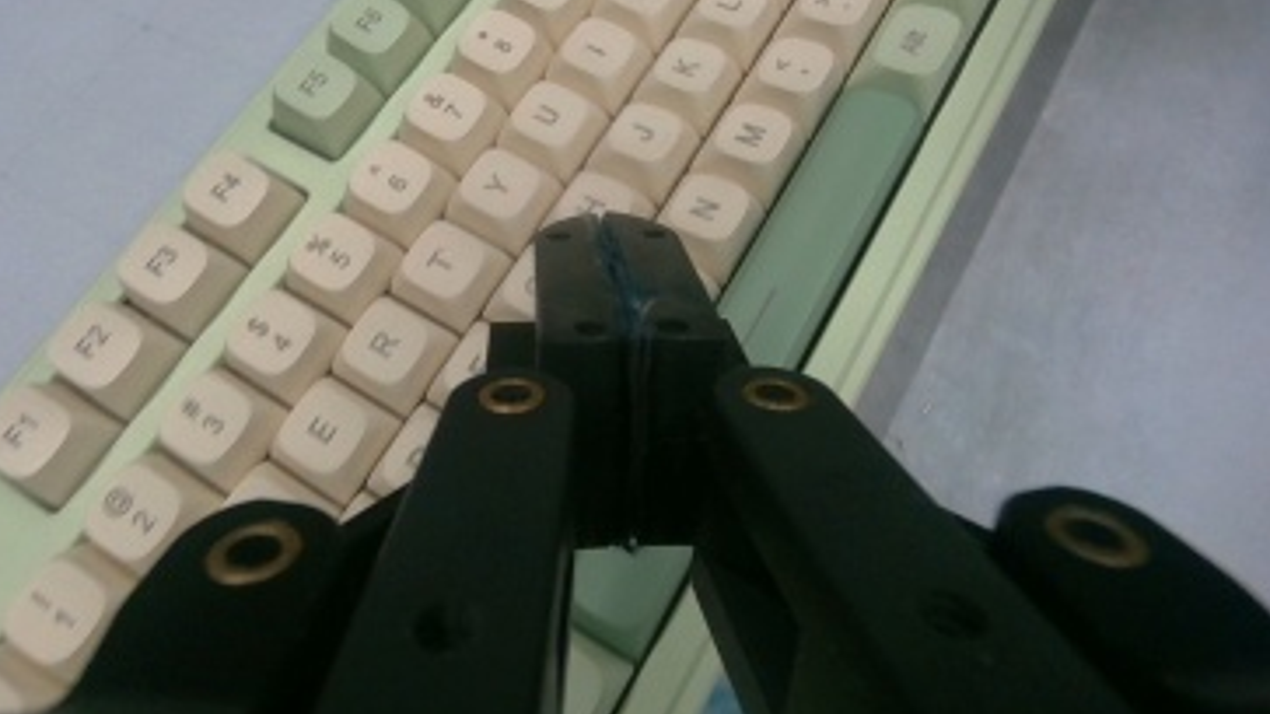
> What depth does the camera see the letter keys at? Report lengths in cm.
~14.0 centimeters
> How wide does the hand have to open to take one of the letter keys? Report lengths in cm.
~1.7 centimeters
